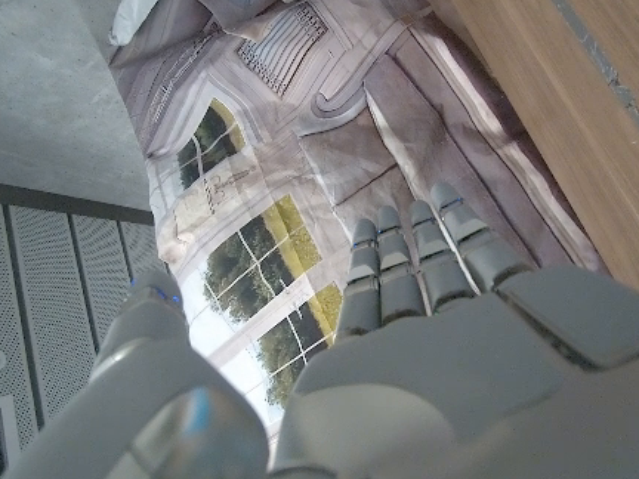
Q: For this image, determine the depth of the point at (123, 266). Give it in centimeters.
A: 158.5 centimeters
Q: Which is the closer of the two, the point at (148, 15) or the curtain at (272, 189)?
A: The curtain at (272, 189)
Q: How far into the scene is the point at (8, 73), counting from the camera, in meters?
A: 1.026 meters
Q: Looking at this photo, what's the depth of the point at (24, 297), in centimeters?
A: 125.7 centimeters
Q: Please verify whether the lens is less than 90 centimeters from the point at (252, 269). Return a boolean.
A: True
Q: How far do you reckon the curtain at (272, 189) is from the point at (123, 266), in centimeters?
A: 117.8 centimeters
